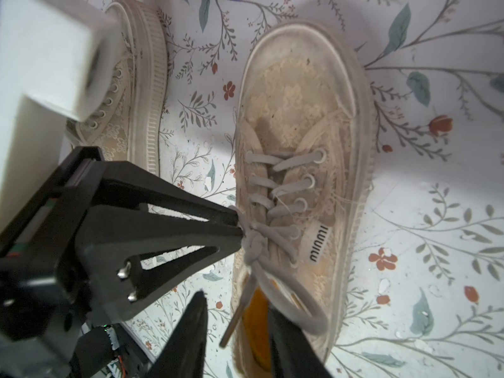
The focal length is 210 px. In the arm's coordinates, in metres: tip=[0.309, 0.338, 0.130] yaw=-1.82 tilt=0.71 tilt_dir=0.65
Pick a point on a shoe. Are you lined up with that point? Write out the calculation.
Shoe: pixel (306, 117)
Spot straight below the gripper: (310, 241)
Gap right in the image: about 0.010 m
Gap up in the image: about 0.090 m
Image right, in the arm's axes = (cos(yaw), sin(yaw)) = (cos(-1.82), sin(-1.82)) = (-0.247, -0.969)
Image up, in the arm's axes = (-sin(yaw), cos(yaw)) = (0.969, -0.247)
Move = gap right * image right + gap up * image up = 0.010 * (-0.247, -0.969) + 0.090 * (0.969, -0.247) = (0.085, -0.032) m
Goal = tip + move = (0.309, 0.338) + (0.085, -0.032) = (0.394, 0.306) m
Length of the move = sqrt(0.085^2 + (-0.032)^2) = 0.091 m
Lined up (within 0.02 m)? 0.091 >= 0.02, so no
